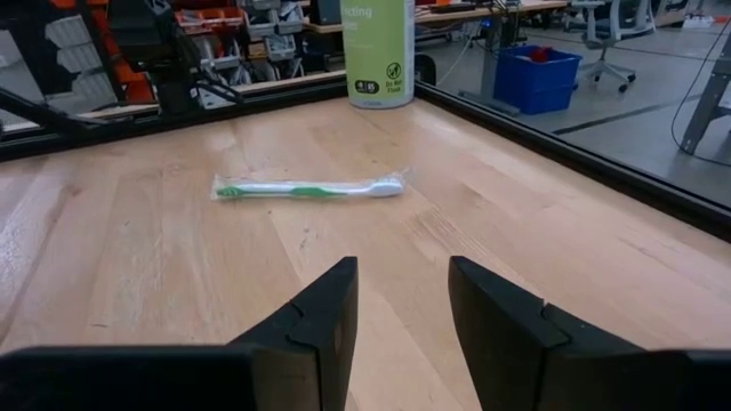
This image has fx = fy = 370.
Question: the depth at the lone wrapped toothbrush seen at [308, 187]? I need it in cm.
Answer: Roughly 36.7 cm.

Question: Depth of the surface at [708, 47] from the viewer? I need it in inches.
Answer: Roughly 149.4 in from the viewpoint.

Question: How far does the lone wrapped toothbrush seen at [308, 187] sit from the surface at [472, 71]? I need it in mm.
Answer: It comes to 3637 mm.

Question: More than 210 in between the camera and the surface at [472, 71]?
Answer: No

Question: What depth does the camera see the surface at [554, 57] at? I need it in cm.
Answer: 264.7 cm from the camera.

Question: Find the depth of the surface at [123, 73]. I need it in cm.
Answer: Its depth is about 206.2 cm.

